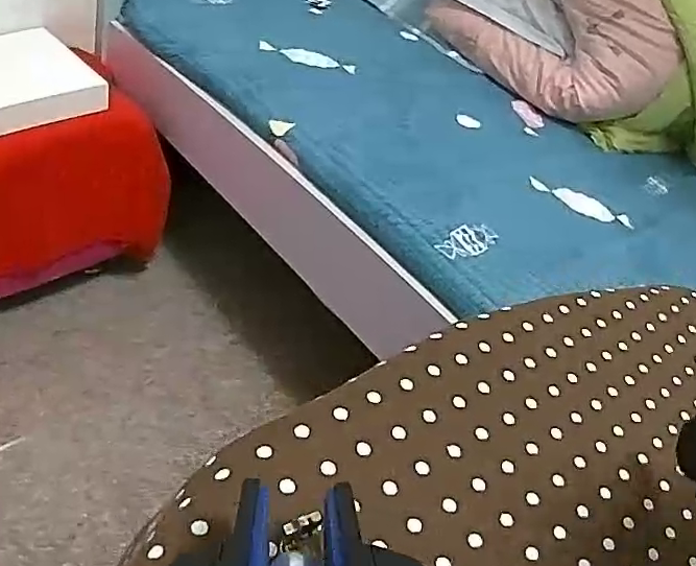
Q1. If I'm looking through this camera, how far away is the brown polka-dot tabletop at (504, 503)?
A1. 16 centimetres or so.

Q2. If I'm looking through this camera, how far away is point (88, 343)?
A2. 102 centimetres or so.

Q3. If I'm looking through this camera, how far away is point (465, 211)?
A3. 81 centimetres or so.

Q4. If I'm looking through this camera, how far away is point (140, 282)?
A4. 116 centimetres or so.

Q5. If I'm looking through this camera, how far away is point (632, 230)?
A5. 91 centimetres or so.

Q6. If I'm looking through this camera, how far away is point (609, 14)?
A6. 101 centimetres or so.

